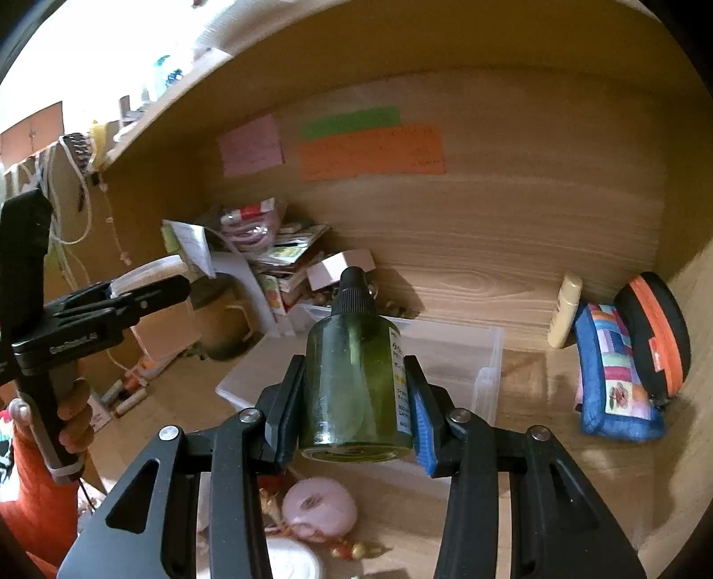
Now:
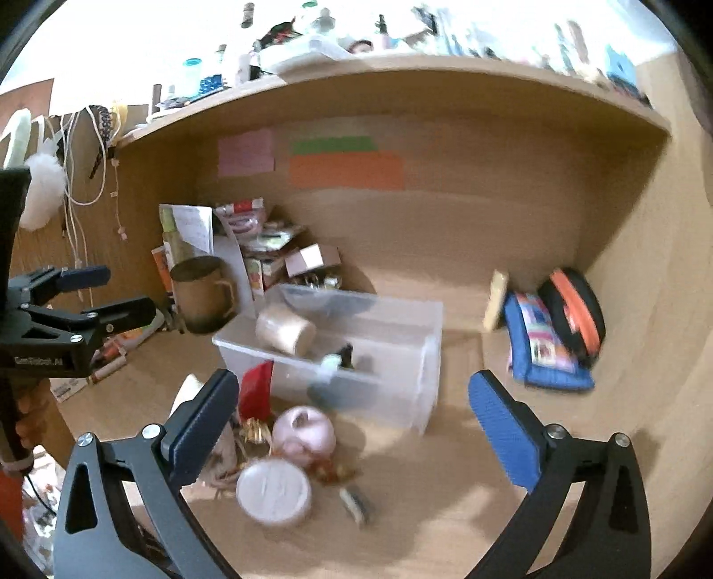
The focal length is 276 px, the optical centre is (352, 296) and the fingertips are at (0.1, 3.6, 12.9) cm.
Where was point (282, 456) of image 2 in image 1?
[291, 536]
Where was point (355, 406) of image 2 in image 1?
[389, 463]
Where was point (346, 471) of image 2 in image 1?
[364, 550]
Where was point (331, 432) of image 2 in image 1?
[349, 508]
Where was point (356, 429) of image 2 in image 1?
[388, 494]
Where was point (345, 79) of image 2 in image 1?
[312, 23]
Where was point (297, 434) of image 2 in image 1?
[307, 515]
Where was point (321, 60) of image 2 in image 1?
[267, 6]
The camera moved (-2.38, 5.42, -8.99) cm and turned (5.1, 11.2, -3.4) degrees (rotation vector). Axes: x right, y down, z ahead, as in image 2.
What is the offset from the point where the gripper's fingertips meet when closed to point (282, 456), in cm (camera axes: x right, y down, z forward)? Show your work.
In image 1: (291, 536)
Lens distortion: too large to triangulate
Depth by eye ~ 21.7 cm
Right of the camera ~ -6.5 cm
Down from the camera ~ 14.7 cm
Offset = (right, down, depth) - fingertips = (-6.5, 14.7, 21.7) - (0.1, 3.6, 12.9) = (-6.6, 11.1, 8.8) cm
If I closed now, would that point be between the fingertips? no
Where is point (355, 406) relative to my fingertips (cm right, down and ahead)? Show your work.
In image 1: (389, 463)
Lens distortion: too large to triangulate
Depth by eye ~ 27.5 cm
Right of the camera ~ 0.3 cm
Down from the camera ~ 11.6 cm
Offset = (right, down, depth) - fingertips = (0.3, 11.6, 27.5) - (0.1, 3.6, 12.9) = (0.2, 8.0, 14.6) cm
If I closed now, would that point be between the fingertips? no
